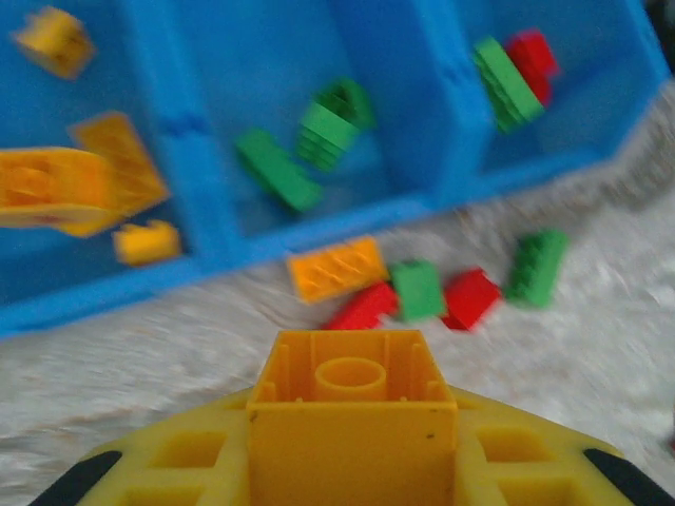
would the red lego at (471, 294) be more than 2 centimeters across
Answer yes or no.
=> Yes.
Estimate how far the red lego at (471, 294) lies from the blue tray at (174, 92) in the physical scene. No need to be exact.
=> 23 centimeters.
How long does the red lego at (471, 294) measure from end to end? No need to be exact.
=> 5 centimeters.
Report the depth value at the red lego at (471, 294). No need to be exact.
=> 30 centimeters.
